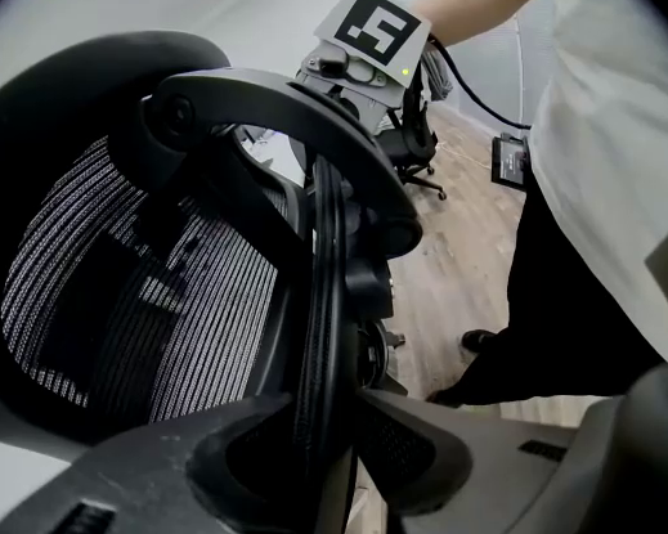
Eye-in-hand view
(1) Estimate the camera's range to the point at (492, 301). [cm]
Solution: approximately 95.5 centimeters
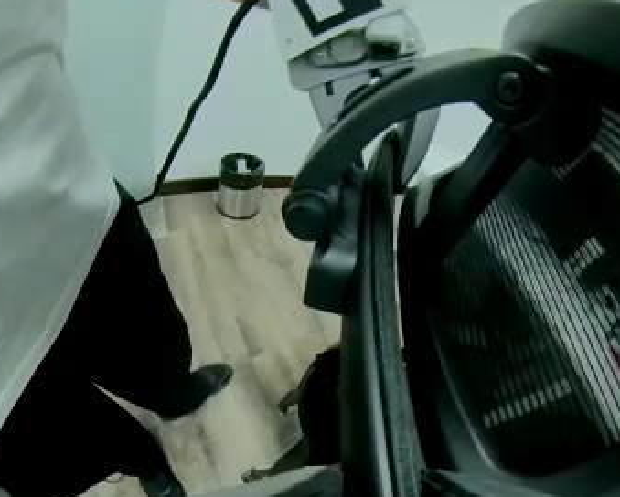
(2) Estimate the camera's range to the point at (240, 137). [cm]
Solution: approximately 183.8 centimeters
